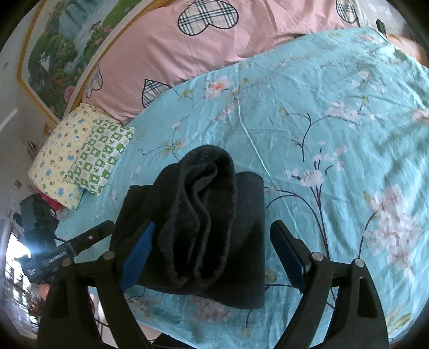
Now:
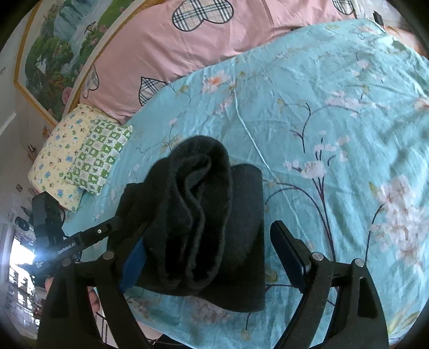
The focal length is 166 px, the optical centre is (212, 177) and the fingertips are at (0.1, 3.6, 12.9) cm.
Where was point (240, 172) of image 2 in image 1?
[243, 179]
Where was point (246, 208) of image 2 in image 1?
[248, 213]
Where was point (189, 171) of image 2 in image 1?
[197, 177]
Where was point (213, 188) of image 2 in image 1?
[218, 194]
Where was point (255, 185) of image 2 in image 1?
[257, 191]
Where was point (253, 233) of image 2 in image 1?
[255, 236]
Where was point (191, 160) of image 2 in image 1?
[198, 168]
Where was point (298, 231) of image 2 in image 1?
[296, 235]
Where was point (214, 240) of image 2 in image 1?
[220, 242]
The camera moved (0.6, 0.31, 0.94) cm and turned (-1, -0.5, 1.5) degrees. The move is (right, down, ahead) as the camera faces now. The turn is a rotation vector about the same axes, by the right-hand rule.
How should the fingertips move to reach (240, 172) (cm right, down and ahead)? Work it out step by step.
Match in image 1: (243, 179)
Lens distortion: small
Corrected for the turn = (243, 179) rotated by (1, 0.5, -1.5) degrees = (245, 175)
Disparity in x = 245 − 240 = 5 px, too small to triangulate
Depth ≈ 14.0 cm
Right of the camera = (x − centre x) × depth ÷ focal length = (240 − 212) × 14.0 ÷ 166 = 2.4 cm
Down from the camera = (y − centre y) × depth ÷ focal length = (172 − 177) × 14.0 ÷ 166 = -0.4 cm
From the fingertips = (right, down, depth) − fingertips = (2.4, -0.4, 14.0) − (0.1, 3.6, 12.9) = (2.3, -4.0, 1.1) cm
Would closing now pinch that exact spot? no
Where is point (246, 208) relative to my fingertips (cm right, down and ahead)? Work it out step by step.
Match in image 1: (248, 213)
Lens distortion: small
Corrected for the turn = (248, 213) rotated by (1, 0.5, -1.5) degrees = (250, 209)
Disparity in x = 250 − 246 = 4 px, too small to triangulate
Depth ≈ 12.0 cm
Right of the camera ≈ 2.5 cm
Down from the camera ≈ 2.4 cm
From the fingertips = (right, down, depth) − fingertips = (2.5, 2.4, 12.0) − (0.1, 3.6, 12.9) = (2.4, -1.2, -0.9) cm
Would closing now pinch that exact spot? maybe
